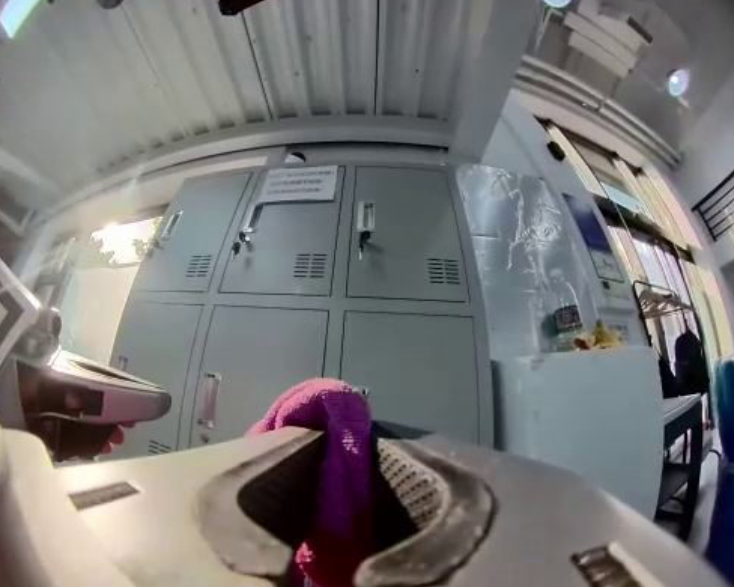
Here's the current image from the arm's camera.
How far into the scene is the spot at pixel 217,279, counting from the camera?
46.3 centimeters

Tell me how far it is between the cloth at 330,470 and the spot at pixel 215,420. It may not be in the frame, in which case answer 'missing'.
41.0 centimeters

